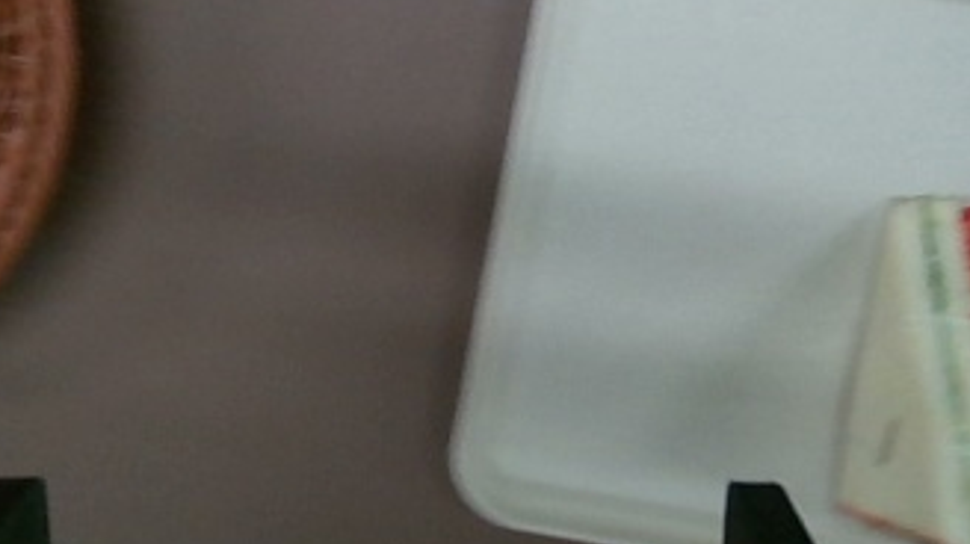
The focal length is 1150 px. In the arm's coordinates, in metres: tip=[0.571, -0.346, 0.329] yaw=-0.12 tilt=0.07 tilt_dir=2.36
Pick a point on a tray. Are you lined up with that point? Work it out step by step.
Tray: pixel (714, 172)
Where the gripper would land: (489, 156)
Error right in the picture: about 0.094 m
Error up in the picture: about -0.007 m
Picture right, in the arm's axes = (cos(yaw), sin(yaw)) = (cos(-0.12), sin(-0.12)) = (0.993, -0.120)
Picture up, in the arm's axes = (-sin(yaw), cos(yaw)) = (0.120, 0.993)
Move = error right * picture right + error up * picture up = 0.094 * (0.993, -0.120) + (-0.007) * (0.120, 0.993) = (0.093, -0.018) m
New position = tip + move = (0.571, -0.346) + (0.093, -0.018) = (0.664, -0.364) m
Distance to move = sqrt(0.093^2 + (-0.018)^2) = 0.095 m
Lined up (within 0.02 m)? 0.095 >= 0.02, so no
